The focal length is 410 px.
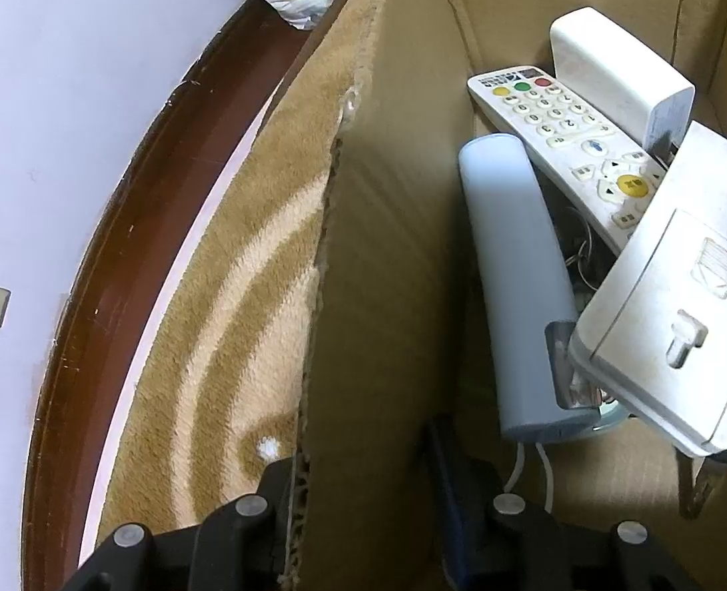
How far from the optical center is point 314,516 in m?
0.067

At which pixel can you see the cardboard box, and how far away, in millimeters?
(384, 287), 94 millimeters

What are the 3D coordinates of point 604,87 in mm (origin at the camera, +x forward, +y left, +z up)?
(125, -92, 83)

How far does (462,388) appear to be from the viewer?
14.9 cm

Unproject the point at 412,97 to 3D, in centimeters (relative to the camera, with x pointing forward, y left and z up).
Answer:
(10.9, -1.4, 5.8)

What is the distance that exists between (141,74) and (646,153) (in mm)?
978

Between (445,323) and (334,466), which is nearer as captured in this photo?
(334,466)

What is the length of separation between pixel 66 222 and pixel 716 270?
0.996 m

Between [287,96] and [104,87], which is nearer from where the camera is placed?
[287,96]

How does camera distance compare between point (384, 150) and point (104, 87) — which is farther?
point (104, 87)

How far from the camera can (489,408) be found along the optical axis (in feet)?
0.473

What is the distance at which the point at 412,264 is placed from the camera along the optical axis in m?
0.107

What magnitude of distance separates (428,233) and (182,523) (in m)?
0.197

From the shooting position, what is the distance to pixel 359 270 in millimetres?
83

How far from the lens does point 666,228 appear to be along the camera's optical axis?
0.083m

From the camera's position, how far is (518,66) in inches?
6.72

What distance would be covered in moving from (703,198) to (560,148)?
0.062 m

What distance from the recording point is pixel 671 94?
0.102 meters
